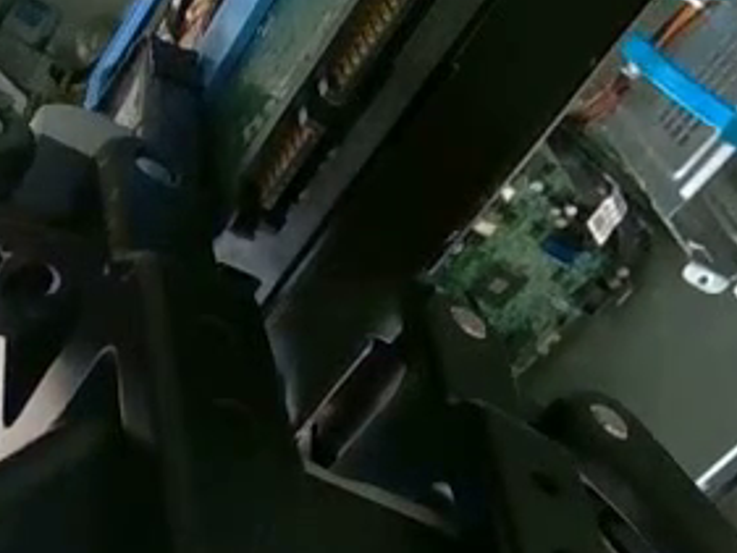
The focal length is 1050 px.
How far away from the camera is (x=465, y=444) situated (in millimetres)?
104

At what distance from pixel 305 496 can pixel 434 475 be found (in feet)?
0.10

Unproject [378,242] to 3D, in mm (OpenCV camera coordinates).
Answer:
(1, -4, 128)

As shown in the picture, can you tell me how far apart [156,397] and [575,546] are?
0.124ft

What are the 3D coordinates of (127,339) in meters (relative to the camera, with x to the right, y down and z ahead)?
(-0.021, 0.006, 0.089)

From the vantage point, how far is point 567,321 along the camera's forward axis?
562mm

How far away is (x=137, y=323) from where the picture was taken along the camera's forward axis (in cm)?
8.8

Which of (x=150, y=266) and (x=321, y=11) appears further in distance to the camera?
(x=321, y=11)

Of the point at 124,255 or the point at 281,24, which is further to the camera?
the point at 281,24

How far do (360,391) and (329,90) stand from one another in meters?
0.04

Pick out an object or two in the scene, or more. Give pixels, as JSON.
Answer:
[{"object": "pale blue data cable", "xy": [714, 106]}]

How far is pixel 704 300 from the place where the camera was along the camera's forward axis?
488mm

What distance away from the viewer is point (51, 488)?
7.5 cm

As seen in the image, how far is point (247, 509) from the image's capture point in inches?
2.92

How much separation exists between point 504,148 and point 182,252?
0.04m

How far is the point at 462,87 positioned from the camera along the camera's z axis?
0.12m

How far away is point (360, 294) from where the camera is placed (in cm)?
13.1

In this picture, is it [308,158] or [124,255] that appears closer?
[124,255]
